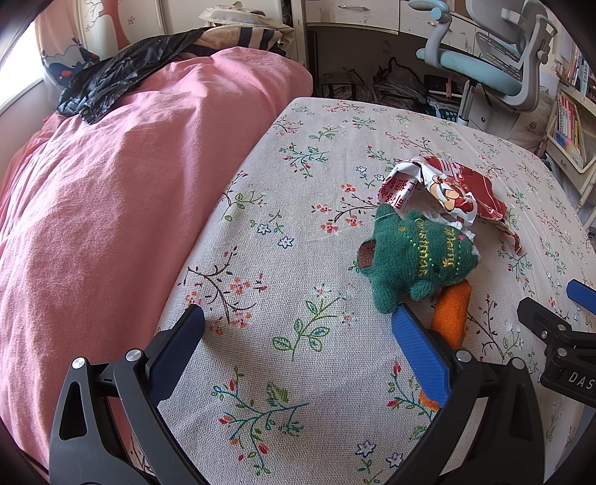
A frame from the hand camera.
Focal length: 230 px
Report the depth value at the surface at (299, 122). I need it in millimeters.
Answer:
Roughly 238mm
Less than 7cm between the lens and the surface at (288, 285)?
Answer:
No
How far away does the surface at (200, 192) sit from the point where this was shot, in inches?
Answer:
Roughly 6.4in
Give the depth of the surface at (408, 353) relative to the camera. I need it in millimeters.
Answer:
Roughly 86mm
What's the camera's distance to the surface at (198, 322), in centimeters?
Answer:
Roughly 10.2cm
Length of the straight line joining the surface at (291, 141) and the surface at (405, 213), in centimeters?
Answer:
Roughly 13.9cm
